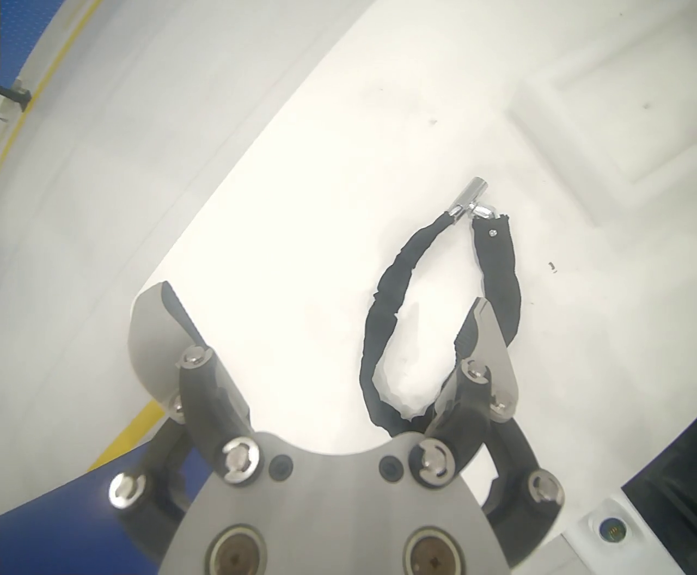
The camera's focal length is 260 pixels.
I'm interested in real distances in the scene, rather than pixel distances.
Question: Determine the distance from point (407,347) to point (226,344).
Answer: 249 millimetres.

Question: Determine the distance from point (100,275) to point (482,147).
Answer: 1812 millimetres.

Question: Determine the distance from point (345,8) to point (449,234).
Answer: 1382 millimetres.

